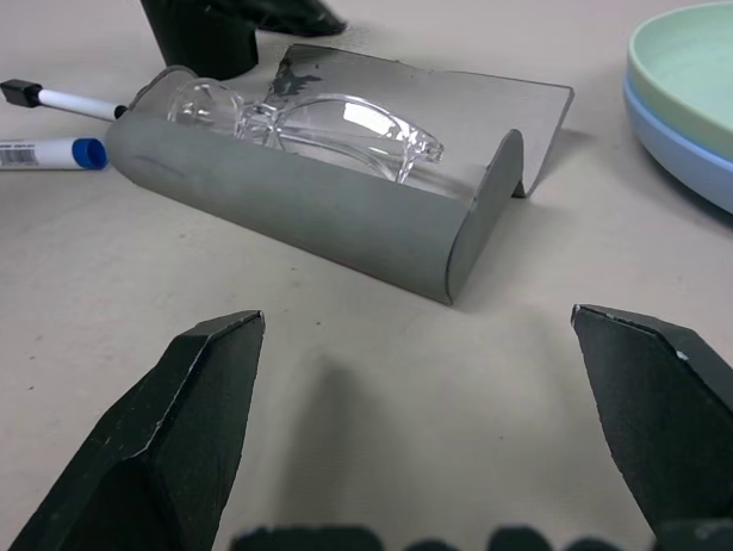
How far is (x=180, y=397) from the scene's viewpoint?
0.06 m

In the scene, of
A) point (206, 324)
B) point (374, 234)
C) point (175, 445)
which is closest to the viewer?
point (175, 445)

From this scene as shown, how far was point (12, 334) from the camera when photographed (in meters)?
0.14

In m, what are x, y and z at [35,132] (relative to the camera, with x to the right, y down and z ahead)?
(-0.175, -0.075, 0.245)

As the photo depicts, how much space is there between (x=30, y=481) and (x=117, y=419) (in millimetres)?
70

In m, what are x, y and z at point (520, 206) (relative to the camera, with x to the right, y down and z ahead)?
(0.055, -0.025, 0.169)

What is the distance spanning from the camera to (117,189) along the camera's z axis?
0.20 metres

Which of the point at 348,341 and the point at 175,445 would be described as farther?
the point at 348,341

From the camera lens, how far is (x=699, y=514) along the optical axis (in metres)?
0.06

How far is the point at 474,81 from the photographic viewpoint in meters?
0.20

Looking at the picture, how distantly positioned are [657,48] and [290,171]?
16.8 centimetres

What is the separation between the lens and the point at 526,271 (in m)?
0.14

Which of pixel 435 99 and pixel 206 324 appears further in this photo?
pixel 435 99

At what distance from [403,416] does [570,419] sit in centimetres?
3.9

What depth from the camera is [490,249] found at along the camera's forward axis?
0.15m

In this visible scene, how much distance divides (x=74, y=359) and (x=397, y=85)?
167mm

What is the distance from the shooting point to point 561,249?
15.1 cm
